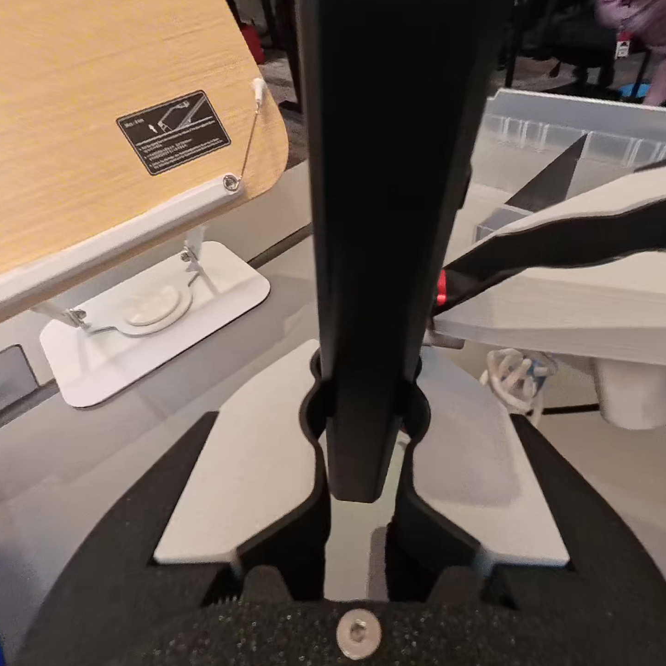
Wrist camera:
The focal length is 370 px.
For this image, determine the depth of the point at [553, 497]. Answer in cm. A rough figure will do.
Somewhere near 6 cm.

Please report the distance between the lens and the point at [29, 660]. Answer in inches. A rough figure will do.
About 2 in from the camera.

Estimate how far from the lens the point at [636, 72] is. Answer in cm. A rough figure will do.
Maybe 231 cm.

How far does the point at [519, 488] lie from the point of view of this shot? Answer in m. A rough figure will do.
0.07 m or so.

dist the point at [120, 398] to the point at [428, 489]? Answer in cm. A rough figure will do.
Best guess: 36 cm.

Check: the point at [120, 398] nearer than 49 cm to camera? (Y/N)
Y.

